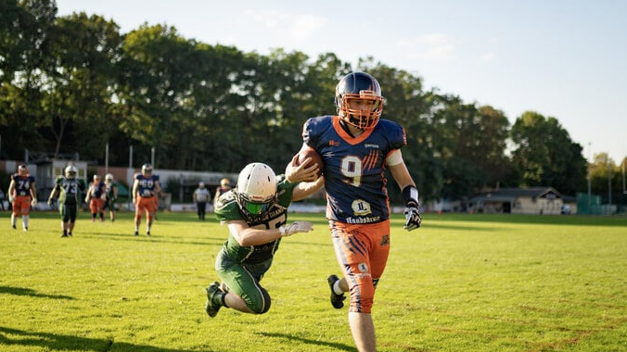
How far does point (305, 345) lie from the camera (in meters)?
7.18

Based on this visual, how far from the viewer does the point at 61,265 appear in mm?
13739

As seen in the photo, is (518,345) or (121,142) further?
(121,142)

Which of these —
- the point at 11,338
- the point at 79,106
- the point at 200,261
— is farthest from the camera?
the point at 79,106

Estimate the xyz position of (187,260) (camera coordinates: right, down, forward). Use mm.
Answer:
(-3296, 2226, 15521)

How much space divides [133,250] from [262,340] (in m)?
11.4

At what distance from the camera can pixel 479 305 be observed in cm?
1005

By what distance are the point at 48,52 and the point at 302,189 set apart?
64.5 meters

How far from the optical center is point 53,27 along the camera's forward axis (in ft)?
210

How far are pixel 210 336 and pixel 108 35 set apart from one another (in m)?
66.3

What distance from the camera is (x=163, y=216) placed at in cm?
4353

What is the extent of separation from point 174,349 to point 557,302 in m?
6.97

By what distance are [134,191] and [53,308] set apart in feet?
51.8

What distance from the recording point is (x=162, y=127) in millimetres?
69332

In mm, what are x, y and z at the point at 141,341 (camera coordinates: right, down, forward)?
(-2076, 1998, 7152)

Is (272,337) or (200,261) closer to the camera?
(272,337)

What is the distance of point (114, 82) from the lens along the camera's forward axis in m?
67.7

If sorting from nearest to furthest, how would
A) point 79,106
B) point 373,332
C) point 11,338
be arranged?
point 373,332 → point 11,338 → point 79,106

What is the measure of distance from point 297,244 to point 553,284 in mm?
11014

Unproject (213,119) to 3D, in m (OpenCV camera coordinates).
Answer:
(-12.74, -7.29, 75.51)

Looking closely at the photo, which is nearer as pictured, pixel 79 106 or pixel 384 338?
pixel 384 338

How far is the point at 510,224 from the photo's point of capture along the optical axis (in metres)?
45.7

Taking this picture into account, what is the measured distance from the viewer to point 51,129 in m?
66.4
